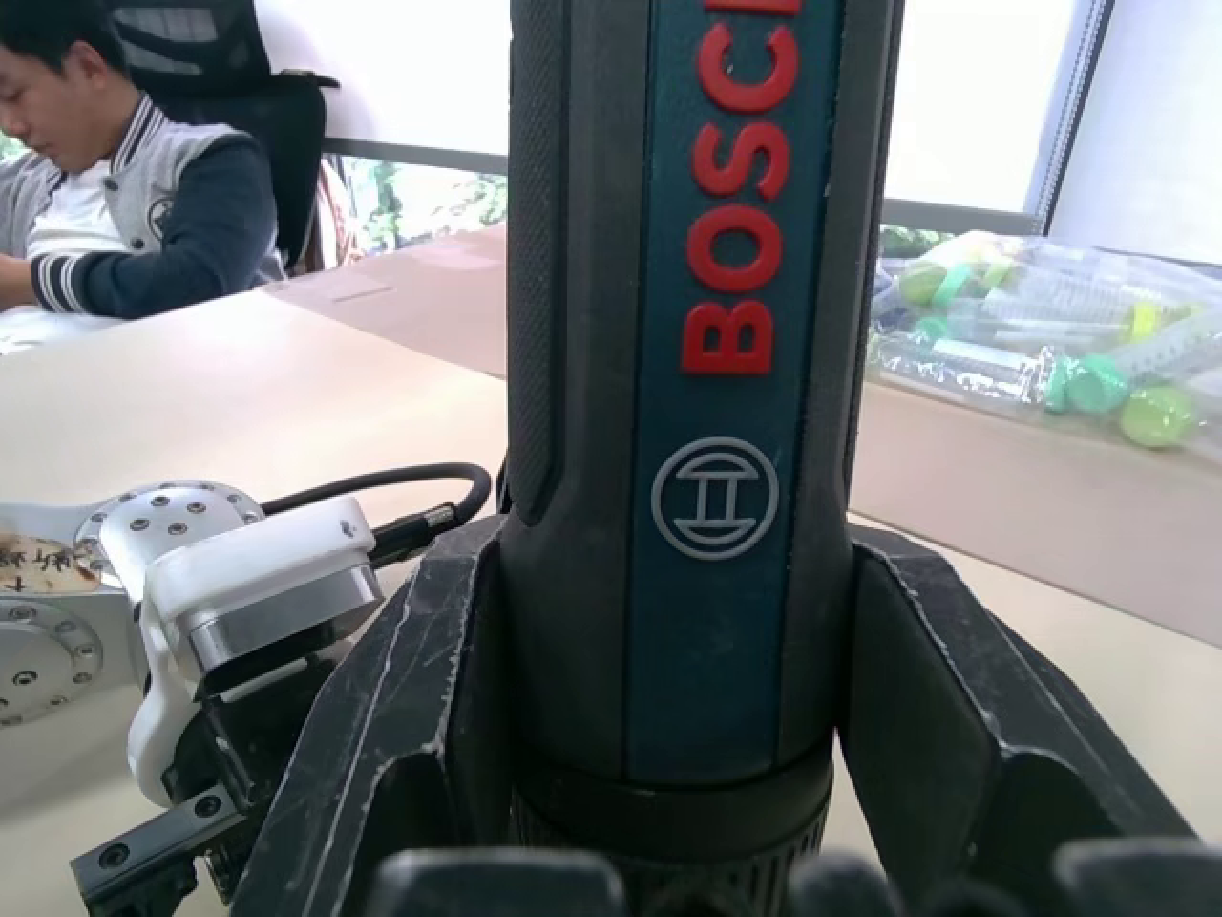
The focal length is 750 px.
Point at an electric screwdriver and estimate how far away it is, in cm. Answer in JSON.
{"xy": [697, 144], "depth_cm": 6.1}
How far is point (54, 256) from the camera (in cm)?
108.2
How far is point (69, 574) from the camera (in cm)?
22.4
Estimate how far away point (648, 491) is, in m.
0.066
